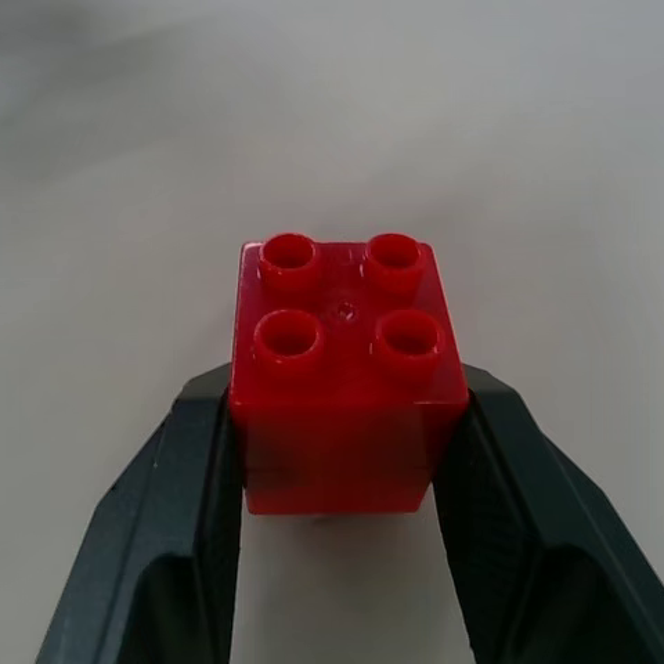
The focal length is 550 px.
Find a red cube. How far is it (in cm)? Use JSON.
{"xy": [350, 394], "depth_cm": 7.2}
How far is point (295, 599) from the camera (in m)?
0.088
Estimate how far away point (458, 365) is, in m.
0.075
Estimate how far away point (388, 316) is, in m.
0.075
